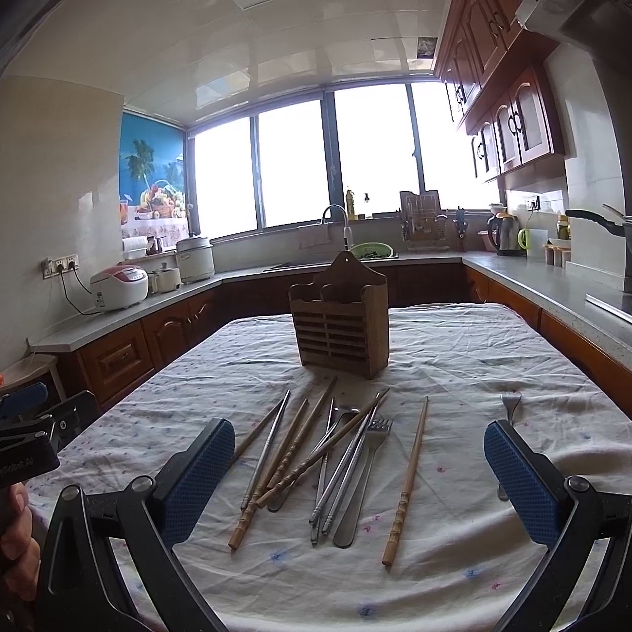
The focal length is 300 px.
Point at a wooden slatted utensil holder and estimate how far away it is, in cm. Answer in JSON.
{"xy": [339, 312], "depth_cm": 43.6}
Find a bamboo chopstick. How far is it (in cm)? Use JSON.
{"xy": [390, 552], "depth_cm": 17.1}
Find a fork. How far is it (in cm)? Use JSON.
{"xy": [379, 429], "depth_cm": 31.4}
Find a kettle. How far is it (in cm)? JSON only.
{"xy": [501, 227], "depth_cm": 146.0}
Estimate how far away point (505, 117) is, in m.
1.081
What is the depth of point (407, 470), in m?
0.256
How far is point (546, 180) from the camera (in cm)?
128.0
